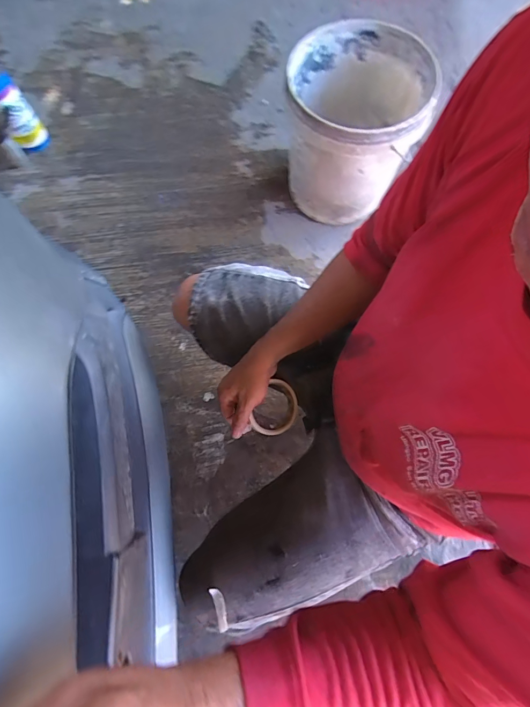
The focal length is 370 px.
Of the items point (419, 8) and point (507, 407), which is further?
point (419, 8)

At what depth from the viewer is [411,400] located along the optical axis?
335mm

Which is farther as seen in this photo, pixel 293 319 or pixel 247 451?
pixel 247 451

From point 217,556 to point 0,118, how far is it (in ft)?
3.794

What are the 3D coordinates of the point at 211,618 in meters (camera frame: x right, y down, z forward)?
(-0.081, 0.401, 0.559)

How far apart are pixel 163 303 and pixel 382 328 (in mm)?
666

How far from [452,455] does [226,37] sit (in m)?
1.401

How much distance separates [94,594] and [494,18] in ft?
5.964

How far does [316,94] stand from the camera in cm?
85.9

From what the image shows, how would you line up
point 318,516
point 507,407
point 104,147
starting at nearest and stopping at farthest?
point 507,407 < point 318,516 < point 104,147

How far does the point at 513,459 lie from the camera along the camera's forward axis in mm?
221

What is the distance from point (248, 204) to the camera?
998 mm

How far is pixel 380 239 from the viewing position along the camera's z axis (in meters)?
0.439

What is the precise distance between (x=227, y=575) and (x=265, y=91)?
124.9cm

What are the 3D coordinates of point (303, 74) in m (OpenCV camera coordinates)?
(0.086, -0.621, 0.815)

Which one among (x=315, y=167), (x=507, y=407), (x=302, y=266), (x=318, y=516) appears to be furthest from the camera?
(x=302, y=266)

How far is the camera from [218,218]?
100.3 cm

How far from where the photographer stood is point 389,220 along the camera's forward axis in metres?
0.417

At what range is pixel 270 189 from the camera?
39.83 inches

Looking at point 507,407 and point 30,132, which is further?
point 30,132

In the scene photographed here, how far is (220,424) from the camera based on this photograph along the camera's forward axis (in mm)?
858

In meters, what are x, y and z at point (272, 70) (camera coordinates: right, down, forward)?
(0.022, -0.847, 1.098)
